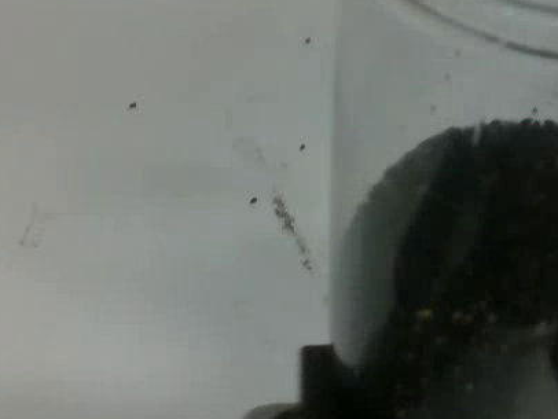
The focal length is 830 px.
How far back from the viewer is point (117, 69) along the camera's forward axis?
0.380 m

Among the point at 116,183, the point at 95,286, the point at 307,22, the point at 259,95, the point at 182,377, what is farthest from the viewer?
the point at 307,22

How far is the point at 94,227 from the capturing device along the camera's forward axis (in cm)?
30.8

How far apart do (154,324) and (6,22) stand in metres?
0.204

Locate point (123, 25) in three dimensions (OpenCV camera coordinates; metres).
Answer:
(-0.074, -0.088, 0.406)

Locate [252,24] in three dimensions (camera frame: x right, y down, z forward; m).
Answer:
(-0.013, -0.090, 0.406)

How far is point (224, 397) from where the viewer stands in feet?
0.832

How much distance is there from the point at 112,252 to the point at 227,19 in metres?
0.158

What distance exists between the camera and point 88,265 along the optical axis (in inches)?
11.58

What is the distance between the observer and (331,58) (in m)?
0.382

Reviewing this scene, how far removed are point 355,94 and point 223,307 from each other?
0.129 m

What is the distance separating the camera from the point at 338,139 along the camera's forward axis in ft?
1.124

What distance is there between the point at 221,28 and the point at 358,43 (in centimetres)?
6.7

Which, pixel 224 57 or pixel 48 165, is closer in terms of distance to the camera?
pixel 48 165

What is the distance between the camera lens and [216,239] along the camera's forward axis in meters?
0.302

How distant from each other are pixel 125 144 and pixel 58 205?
41 millimetres

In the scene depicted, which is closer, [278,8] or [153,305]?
[153,305]

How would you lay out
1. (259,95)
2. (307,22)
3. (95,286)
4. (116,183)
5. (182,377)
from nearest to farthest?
(182,377) → (95,286) → (116,183) → (259,95) → (307,22)

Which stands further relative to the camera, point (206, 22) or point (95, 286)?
point (206, 22)

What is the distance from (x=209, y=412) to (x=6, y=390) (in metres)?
0.063

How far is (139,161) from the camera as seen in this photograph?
33.5 cm

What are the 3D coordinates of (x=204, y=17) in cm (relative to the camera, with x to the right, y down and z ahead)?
(-3.6, -9.4, 41.1)

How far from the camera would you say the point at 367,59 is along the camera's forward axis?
0.377m
